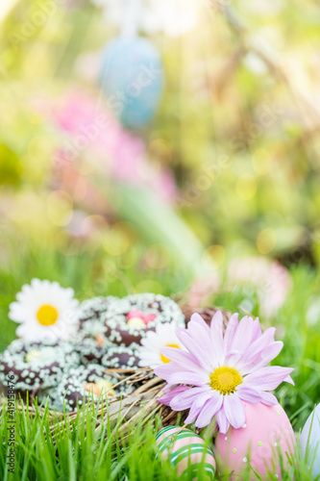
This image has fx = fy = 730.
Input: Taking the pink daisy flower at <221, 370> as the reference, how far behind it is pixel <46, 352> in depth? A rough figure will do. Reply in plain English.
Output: Pixel <46, 352> is farther by 2 inches.
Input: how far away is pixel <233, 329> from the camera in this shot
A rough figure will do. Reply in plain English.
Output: 15 inches.
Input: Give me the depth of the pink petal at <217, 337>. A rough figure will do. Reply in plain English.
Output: About 15 inches.
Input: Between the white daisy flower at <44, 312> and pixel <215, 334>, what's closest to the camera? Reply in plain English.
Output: Pixel <215, 334> is nearer the lens.
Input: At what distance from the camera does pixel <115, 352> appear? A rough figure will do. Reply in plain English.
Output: Roughly 17 inches from the viewpoint.
